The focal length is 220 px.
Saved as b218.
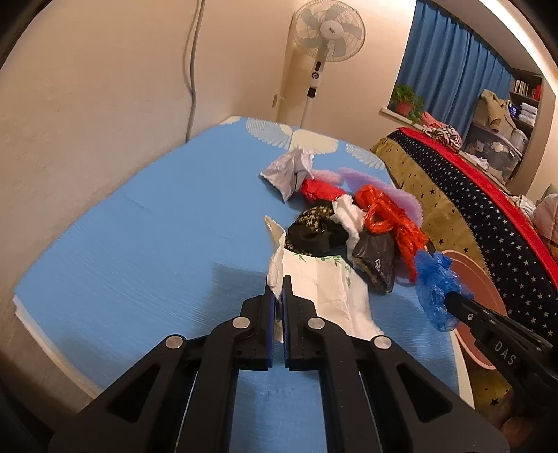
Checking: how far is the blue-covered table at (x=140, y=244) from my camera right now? 7.3 in.
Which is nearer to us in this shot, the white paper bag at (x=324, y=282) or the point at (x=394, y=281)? The white paper bag at (x=324, y=282).
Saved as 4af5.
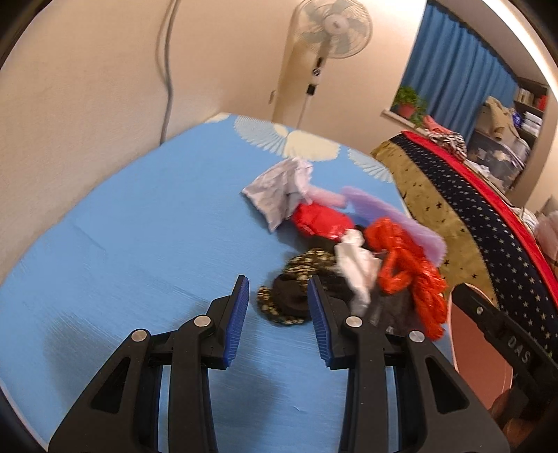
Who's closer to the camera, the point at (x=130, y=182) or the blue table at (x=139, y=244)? The blue table at (x=139, y=244).
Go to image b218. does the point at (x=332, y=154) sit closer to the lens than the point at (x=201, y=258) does No.
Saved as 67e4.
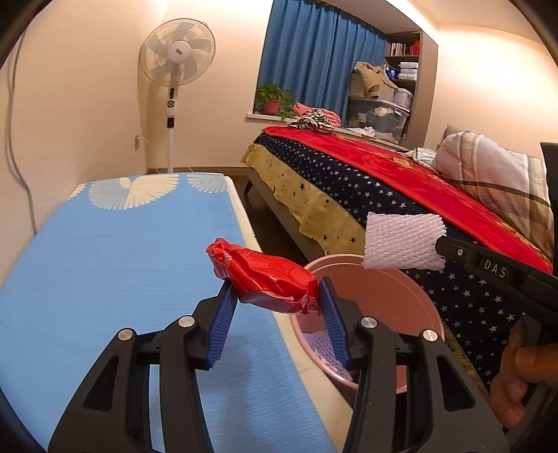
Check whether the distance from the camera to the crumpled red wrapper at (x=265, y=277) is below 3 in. No.
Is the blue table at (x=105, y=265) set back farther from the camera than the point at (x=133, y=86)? No.
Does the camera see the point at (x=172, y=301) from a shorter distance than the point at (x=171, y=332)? No.
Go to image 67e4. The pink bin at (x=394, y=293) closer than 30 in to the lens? Yes.
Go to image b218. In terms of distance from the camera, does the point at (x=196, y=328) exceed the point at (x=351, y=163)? No.
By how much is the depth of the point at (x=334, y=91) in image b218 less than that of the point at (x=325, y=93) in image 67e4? 31.8 in.
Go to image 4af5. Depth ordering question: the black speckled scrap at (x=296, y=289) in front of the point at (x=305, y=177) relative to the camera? Yes.
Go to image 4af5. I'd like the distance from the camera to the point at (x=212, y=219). 8.7 in.
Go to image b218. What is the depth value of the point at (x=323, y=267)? 6.8 in.
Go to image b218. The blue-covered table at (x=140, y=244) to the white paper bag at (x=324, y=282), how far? 7.1 in.
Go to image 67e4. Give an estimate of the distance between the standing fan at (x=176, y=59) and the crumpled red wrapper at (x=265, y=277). 49.9 in.
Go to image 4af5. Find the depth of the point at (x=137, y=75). 7.3 in.
